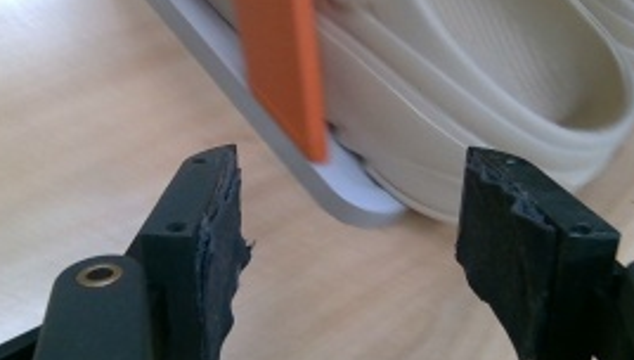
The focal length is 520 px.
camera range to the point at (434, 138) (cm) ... 15.6
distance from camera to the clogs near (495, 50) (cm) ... 19.4
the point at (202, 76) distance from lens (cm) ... 19.8
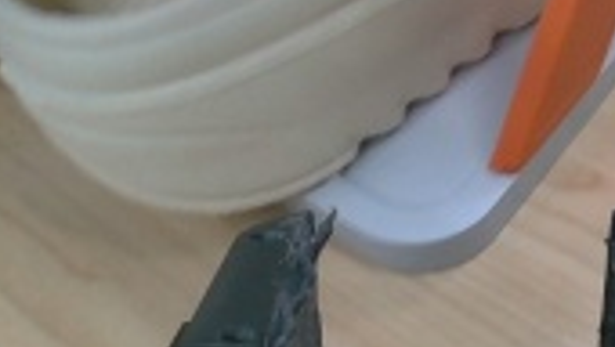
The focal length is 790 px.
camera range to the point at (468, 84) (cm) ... 20.0
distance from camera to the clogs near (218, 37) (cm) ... 15.5
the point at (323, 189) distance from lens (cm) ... 19.0
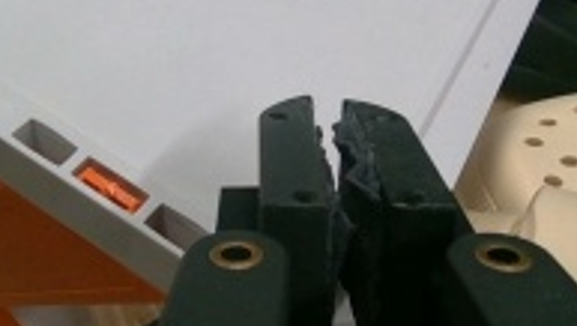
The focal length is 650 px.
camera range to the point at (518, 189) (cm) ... 28.1
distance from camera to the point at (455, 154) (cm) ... 12.6
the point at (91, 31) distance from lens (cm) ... 12.8
